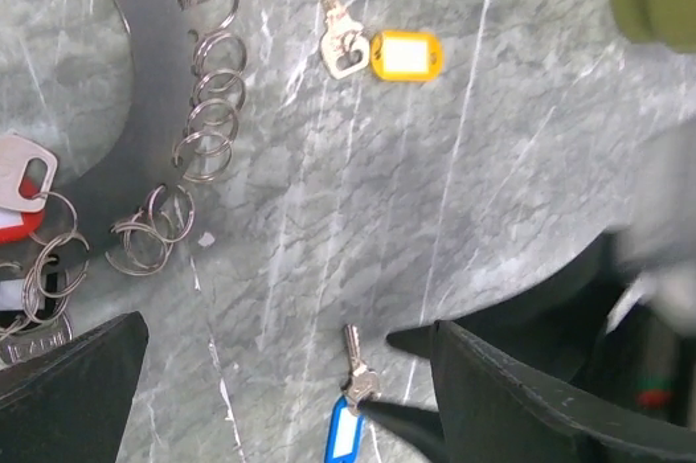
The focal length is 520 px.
Side of the blue-tagged key at 347,426 the gripper is on (as seen in the image): left
Toward the yellow-tagged key at 402,56, the blue-tagged key at 347,426 must move in the image in this vertical direction: up.
Side of the gripper the yellow-tagged key at 402,56 is on (as seen in the image): right
